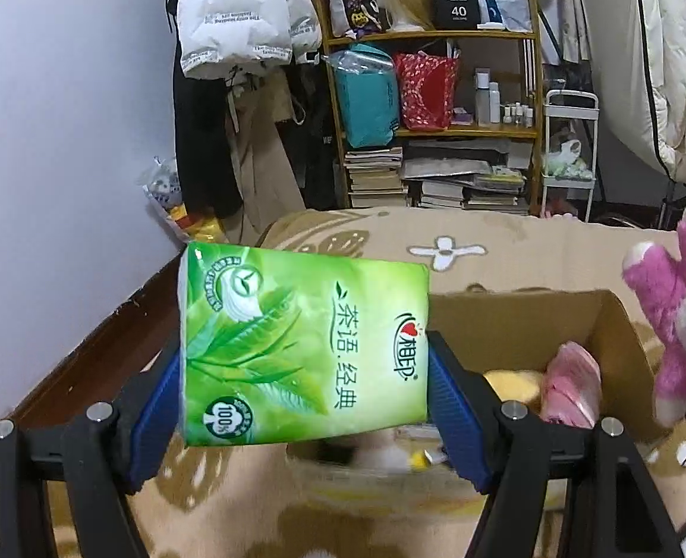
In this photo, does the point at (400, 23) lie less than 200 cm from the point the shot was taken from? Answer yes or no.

Yes

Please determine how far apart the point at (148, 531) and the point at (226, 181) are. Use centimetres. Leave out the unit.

104.0

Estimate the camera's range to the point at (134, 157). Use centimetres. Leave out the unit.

103.0

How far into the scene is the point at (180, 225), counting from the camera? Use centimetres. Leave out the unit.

112.5

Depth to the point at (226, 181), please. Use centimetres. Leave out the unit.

109.8

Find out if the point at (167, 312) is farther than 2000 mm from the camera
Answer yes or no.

No

